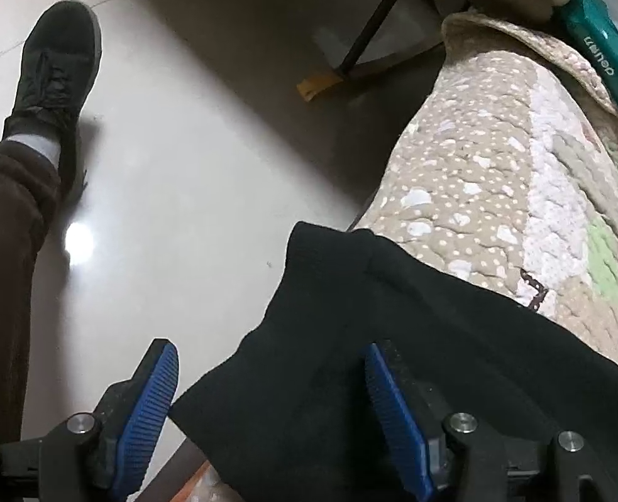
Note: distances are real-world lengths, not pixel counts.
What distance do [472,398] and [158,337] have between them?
0.370 meters

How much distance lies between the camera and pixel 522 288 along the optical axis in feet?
0.611

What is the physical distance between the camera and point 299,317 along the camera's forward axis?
142mm

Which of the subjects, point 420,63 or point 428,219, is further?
point 420,63

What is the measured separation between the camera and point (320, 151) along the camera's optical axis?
2.024 feet

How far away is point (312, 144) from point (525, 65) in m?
0.364

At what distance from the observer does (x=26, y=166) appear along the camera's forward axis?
0.833ft

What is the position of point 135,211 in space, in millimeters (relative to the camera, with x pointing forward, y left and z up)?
(440, 212, 48)

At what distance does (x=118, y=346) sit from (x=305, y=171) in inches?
14.56

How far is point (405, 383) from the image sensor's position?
0.093 meters

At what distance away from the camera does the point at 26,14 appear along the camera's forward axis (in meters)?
0.411

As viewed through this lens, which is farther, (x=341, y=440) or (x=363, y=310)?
(x=363, y=310)

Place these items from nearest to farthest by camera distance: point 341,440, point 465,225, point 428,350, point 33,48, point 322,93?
1. point 341,440
2. point 428,350
3. point 465,225
4. point 33,48
5. point 322,93

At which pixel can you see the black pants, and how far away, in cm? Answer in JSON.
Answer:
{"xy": [327, 387], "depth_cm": 12.8}

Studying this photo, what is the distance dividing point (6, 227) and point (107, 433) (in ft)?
0.765

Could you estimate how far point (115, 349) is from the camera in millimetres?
385

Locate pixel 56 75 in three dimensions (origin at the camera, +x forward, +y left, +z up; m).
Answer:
(0.294, 0.245, 0.175)

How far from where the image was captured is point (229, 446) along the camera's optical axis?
0.376ft
